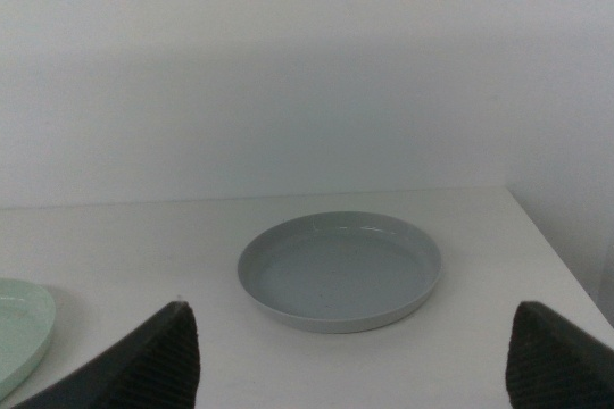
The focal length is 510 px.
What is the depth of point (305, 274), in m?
0.486
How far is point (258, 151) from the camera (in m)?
0.639
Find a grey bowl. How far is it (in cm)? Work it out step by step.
Pixel: (340, 268)
Edge pixels: (239, 272), (440, 272)
Apparent span = 440 - 239 = 201 px
True span ≈ 18.4 cm
Distance from the camera = focal length × true span / apparent span = 510 × 18.4 / 201 = 46.7 cm
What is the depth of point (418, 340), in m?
0.403
